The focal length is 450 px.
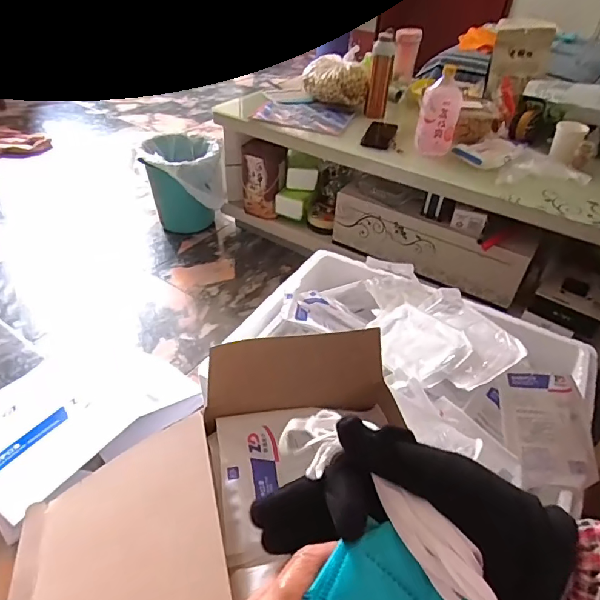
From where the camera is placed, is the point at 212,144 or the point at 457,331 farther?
the point at 212,144

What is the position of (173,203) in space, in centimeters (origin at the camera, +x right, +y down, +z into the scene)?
(-40.5, -30.7, 143.6)

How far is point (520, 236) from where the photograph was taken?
3.452 ft

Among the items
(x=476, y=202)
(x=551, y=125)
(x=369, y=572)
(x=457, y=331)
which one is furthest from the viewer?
(x=551, y=125)

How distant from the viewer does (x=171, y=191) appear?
4.580ft

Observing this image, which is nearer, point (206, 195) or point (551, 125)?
point (551, 125)

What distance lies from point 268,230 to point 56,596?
1198 millimetres

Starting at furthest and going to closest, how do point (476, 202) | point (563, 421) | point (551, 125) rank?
point (551, 125) > point (476, 202) > point (563, 421)

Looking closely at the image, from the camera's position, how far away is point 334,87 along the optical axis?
1313 mm

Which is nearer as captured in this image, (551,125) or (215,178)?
(551,125)

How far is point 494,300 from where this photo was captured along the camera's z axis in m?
1.150

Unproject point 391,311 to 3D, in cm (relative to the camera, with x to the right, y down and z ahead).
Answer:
(16.5, 2.1, 81.3)

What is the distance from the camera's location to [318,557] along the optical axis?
242mm

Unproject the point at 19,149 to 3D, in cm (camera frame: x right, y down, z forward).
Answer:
(-120.8, -64.7, 193.4)

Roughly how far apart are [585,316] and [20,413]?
125.3 centimetres

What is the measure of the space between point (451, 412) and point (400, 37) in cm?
118.9

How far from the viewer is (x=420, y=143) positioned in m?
1.123

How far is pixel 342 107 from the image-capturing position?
1.331 meters

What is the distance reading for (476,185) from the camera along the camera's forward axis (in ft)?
3.455

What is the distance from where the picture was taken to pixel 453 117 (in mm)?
1068

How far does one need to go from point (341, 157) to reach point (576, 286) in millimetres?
679

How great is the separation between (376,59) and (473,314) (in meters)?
0.838

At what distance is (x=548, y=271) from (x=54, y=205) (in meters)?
1.893
